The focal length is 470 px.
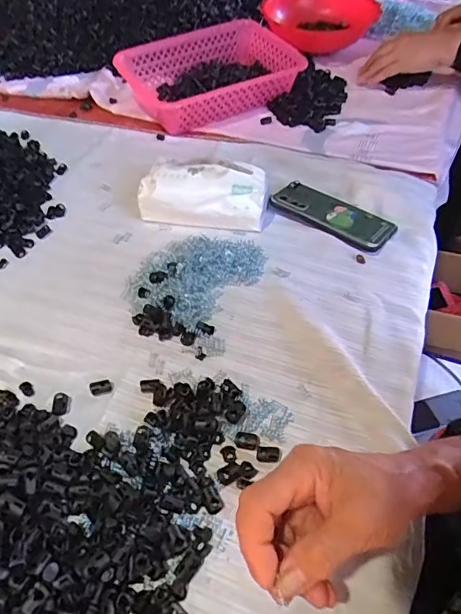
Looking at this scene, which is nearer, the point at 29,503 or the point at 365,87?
the point at 29,503

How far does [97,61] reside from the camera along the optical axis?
36.35 inches

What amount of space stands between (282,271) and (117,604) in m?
0.368

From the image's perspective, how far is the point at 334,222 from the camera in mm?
601

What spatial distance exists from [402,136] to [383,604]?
68.7 cm

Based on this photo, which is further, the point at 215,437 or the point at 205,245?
the point at 205,245

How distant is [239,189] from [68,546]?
42.1 cm

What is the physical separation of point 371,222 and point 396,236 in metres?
0.037

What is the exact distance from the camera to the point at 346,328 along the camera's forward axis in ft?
1.663

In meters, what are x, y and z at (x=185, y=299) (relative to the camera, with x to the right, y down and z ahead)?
(-0.050, -0.009, 0.520)

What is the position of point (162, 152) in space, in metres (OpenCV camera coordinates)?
(-0.109, -0.248, 0.735)

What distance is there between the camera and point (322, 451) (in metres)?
0.288

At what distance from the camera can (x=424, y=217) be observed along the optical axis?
2.074 ft

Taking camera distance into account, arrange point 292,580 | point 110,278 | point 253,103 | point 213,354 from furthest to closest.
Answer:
point 253,103, point 110,278, point 213,354, point 292,580

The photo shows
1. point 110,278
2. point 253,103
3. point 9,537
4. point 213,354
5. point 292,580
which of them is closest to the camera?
point 292,580

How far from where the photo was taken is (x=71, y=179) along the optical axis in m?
0.701

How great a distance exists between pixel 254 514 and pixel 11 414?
0.897 ft

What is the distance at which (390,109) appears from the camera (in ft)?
2.804

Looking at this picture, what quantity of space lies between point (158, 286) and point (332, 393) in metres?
0.225

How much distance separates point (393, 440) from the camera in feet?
1.372

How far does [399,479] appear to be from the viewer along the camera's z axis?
28.3 cm

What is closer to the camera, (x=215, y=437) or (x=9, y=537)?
(x=9, y=537)

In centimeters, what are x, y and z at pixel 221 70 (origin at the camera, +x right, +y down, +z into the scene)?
(-1.7, -41.8, 80.6)
